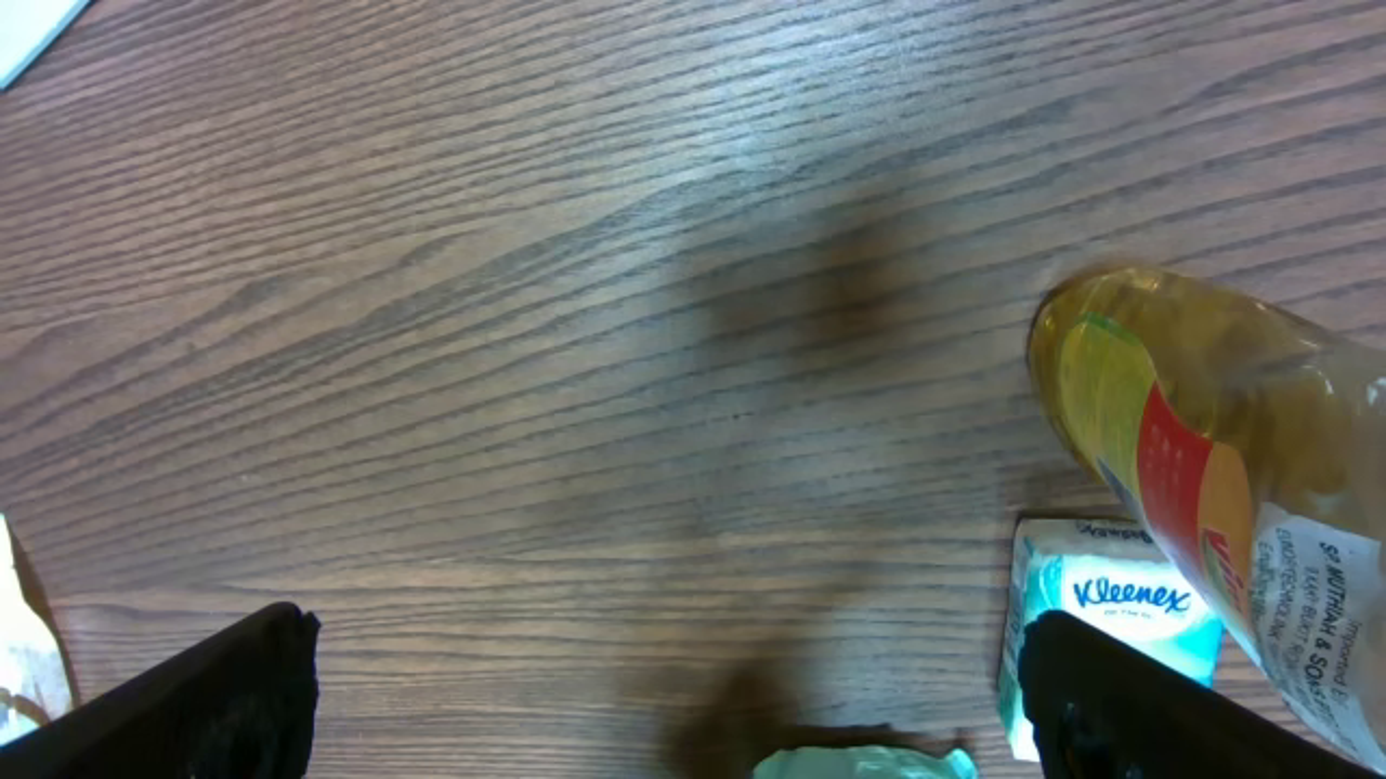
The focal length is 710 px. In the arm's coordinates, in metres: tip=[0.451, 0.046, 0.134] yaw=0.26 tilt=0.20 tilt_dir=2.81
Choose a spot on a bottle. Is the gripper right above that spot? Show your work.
Bottle: pixel (1215, 403)
Spot straight below the gripper: (763, 362)
Gap right in the picture ≈ 0.083 m
Gap up in the picture ≈ 0.023 m (measured parallel to the ground, though from here the point appears below the landing spot)
Picture right, in the arm's axes = (cos(yaw), sin(yaw)) = (cos(0.26), sin(0.26)) = (0.966, 0.257)
Picture up, in the arm's axes = (-sin(yaw), cos(yaw)) = (-0.257, 0.966)
Move = gap right × picture right + gap up × picture up = 0.083 × (0.966, 0.257) + 0.023 × (-0.257, 0.966) = (0.074, 0.044) m
Goal = tip + move = (0.451, 0.046) + (0.074, 0.044) = (0.525, 0.090) m
Distance to move = √(0.074² + 0.044²) = 0.086 m
Lined up (within 0.02 m)? 0.086 ≥ 0.02, so no
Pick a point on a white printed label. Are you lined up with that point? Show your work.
White printed label: pixel (1315, 581)
Spot straight below the gripper: (763, 362)
Gap right in the picture ≈ 0.081 m
Gap up in the picture ≈ 0.010 m (measured parallel to the ground, though from here the point appears below the landing spot)
Picture right, in the arm's axes = (cos(yaw), sin(yaw)) = (cos(0.26), sin(0.26)) = (0.966, 0.257)
Picture up, in the arm's axes = (-sin(yaw), cos(yaw)) = (-0.257, 0.966)
Move = gap right × picture right + gap up × picture up = 0.081 × (0.966, 0.257) + 0.010 × (-0.257, 0.966) = (0.076, 0.030) m
Goal = tip + move = (0.451, 0.046) + (0.076, 0.030) = (0.527, 0.076) m
Distance to move = √(0.076² + 0.030²) = 0.082 m
Lined up (within 0.02 m)? 0.082 ≥ 0.02, so no
